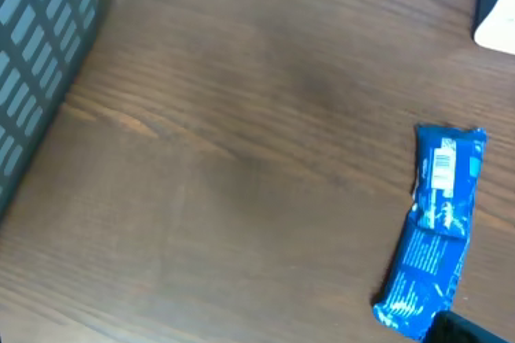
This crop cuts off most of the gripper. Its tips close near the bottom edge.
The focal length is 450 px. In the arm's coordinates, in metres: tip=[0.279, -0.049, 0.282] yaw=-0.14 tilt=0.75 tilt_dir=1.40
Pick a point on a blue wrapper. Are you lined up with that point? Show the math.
Blue wrapper: at (436, 236)
Where the gripper would land if it went straight down: (194, 316)
Error right in the image ≈ 0.203 m
Error up in the image ≈ 0.068 m
Image right, in the arm's axes = (cos(yaw), sin(yaw)) = (cos(-0.14), sin(-0.14)) = (0.990, -0.140)
Image up, in the arm's axes = (-sin(yaw), cos(yaw)) = (0.140, 0.990)
Move = error right × image right + error up × image up = 0.203 × (0.990, -0.140) + 0.068 × (0.140, 0.990) = (0.210, 0.039) m
Target = tip + move = (0.279, -0.049) + (0.210, 0.039) = (0.489, -0.010) m
Length of the move = √(0.210² + 0.039²) = 0.214 m
Lined up (within 0.02 m)? 0.214 ≥ 0.02, so no
